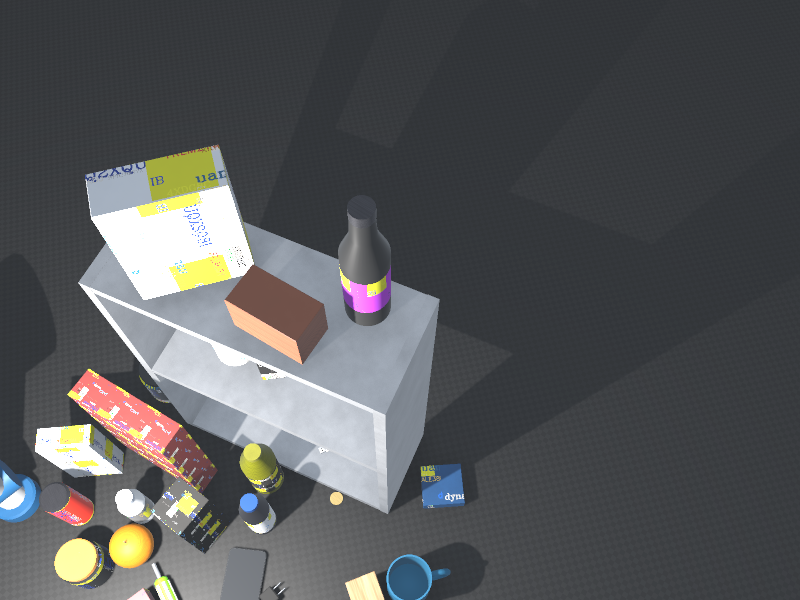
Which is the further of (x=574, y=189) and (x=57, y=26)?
(x=57, y=26)

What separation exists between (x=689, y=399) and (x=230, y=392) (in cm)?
92.4

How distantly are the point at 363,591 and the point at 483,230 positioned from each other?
2.669 feet

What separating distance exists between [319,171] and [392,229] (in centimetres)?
23.2

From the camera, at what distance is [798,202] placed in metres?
1.817

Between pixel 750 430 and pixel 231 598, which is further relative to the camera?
pixel 750 430

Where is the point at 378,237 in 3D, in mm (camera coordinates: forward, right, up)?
(861, -23, 68)

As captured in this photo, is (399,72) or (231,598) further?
(399,72)

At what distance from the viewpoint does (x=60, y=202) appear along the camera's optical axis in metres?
1.800

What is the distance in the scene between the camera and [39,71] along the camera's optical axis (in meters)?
1.970

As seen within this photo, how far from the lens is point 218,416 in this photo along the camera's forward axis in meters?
1.563

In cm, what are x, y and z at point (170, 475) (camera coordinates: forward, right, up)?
(152.8, -44.4, -33.9)

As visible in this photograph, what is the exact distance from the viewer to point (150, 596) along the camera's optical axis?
1.410 metres

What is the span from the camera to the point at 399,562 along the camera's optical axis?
141.2 centimetres

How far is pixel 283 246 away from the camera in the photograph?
1056mm

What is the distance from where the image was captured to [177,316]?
3.313 feet

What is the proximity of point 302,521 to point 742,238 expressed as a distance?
113.8 cm

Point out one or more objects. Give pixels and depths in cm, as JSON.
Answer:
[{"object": "bottle", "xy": [261, 468], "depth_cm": 138.6}, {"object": "mug", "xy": [411, 578], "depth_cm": 144.4}]
